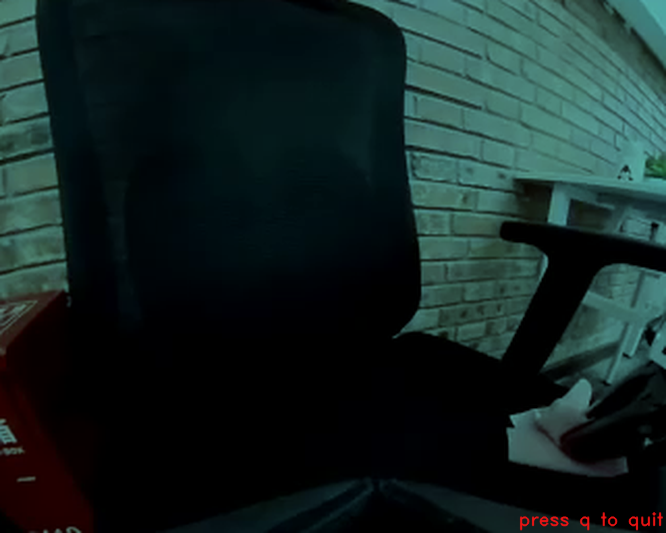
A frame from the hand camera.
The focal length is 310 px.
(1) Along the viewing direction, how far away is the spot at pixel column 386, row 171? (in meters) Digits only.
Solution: 0.461
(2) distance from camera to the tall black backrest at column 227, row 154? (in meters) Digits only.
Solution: 0.361
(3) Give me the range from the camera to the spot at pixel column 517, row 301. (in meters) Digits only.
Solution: 0.840
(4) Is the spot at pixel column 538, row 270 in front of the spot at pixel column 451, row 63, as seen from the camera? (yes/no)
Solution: no
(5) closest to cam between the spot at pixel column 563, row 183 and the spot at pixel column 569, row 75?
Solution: spot at pixel column 563, row 183
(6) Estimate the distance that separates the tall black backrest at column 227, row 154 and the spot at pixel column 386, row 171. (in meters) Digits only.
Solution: 0.224
